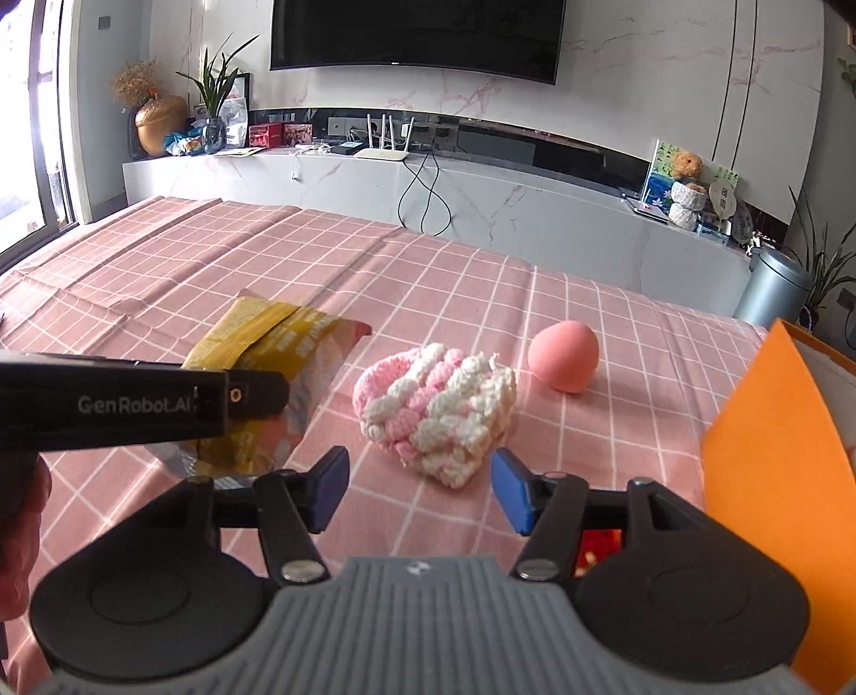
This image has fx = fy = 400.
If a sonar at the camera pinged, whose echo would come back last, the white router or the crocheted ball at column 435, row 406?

The white router

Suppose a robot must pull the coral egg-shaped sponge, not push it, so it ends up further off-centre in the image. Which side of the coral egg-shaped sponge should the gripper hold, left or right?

Right

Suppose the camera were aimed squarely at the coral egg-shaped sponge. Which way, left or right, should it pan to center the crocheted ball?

Left

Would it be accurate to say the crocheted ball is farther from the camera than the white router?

No

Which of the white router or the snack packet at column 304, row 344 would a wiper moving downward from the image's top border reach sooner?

The white router

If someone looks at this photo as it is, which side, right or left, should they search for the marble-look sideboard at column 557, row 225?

Right

